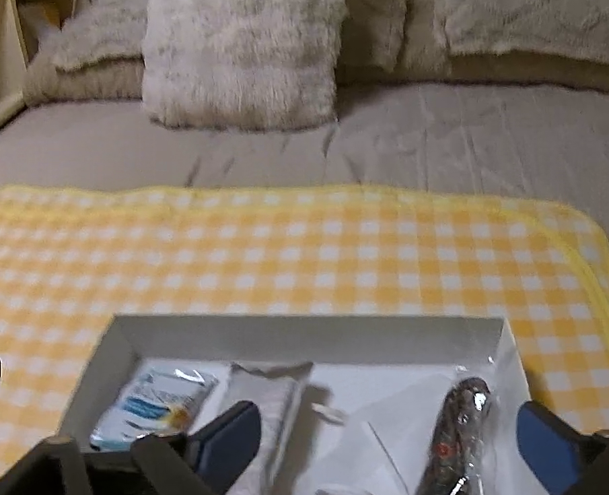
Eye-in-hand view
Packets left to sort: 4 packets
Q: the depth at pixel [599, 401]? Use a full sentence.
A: The camera is separated from pixel [599, 401] by 32.5 cm.
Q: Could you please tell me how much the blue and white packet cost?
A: I'm afraid the photo can't show what the packet cost.
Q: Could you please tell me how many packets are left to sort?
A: 4 packets
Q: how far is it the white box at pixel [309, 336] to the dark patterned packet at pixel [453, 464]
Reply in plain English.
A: Straight-line distance, the white box at pixel [309, 336] to the dark patterned packet at pixel [453, 464]: 14.7 cm.
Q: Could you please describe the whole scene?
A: An open white box holding several packets sits on a yellow and white checked cloth. Behind it is a grey fabric surface, like a bed or sofa, with fluffy cushions along the back. Parts of a gripper with dark blue pads show at the bottom of the view.
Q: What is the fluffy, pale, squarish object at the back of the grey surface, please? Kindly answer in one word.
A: Cushion
